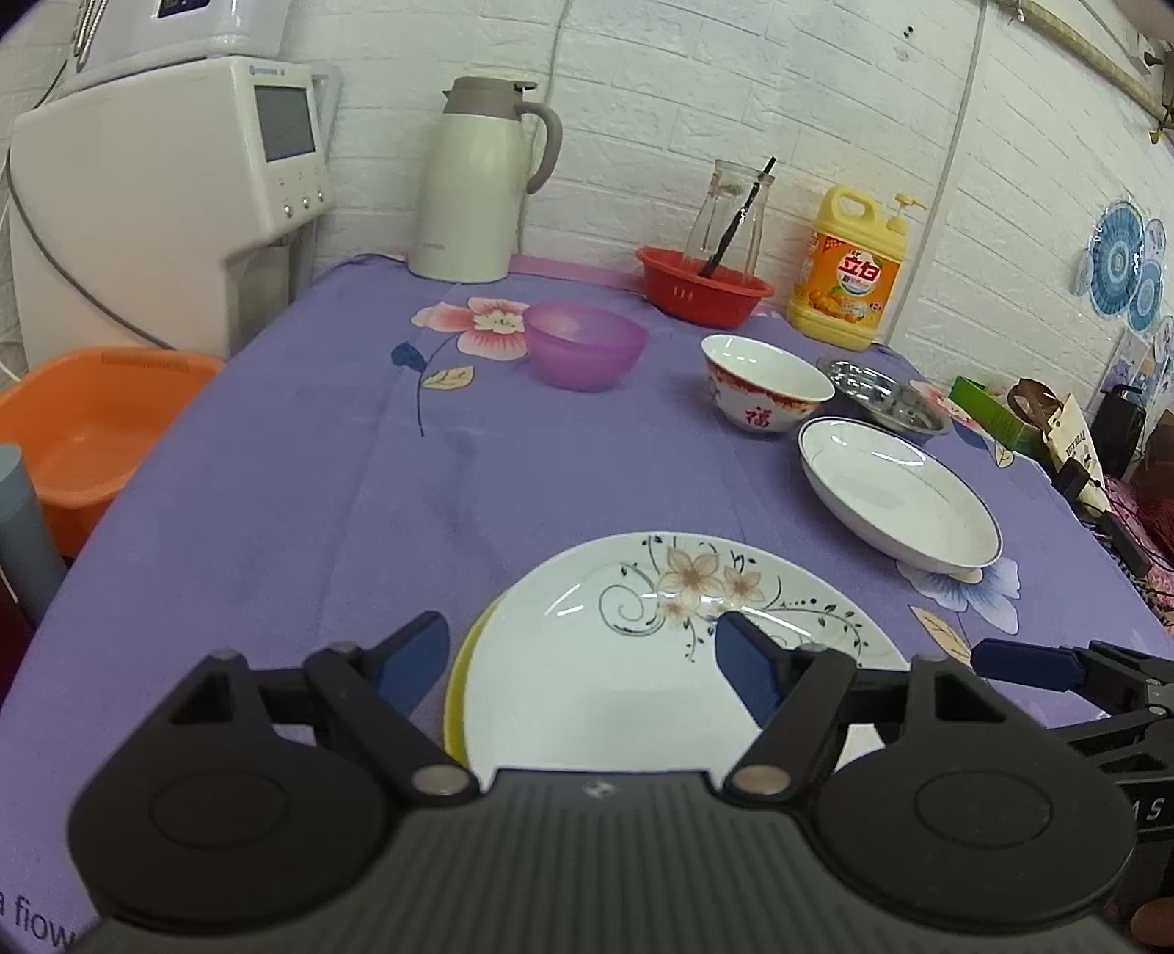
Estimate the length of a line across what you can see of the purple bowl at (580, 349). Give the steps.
Physical size ≈ 8.3 cm
Opposite edges: (525, 337), (637, 359)
Size in the image = √((637 − 525)² + (359 − 337)²) = 114 px
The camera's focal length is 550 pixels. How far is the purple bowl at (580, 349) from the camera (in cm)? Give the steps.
Distance from the camera = focal length × physical size ÷ size in the image = 550 × 8.3 ÷ 114 = 40.0 cm
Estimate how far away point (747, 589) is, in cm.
23.0
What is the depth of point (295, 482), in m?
0.253
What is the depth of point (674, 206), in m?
0.697
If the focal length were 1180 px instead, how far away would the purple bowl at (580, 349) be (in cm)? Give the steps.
Distance from the camera = focal length × physical size ÷ size in the image = 1180 × 8.3 ÷ 114 = 85.9 cm
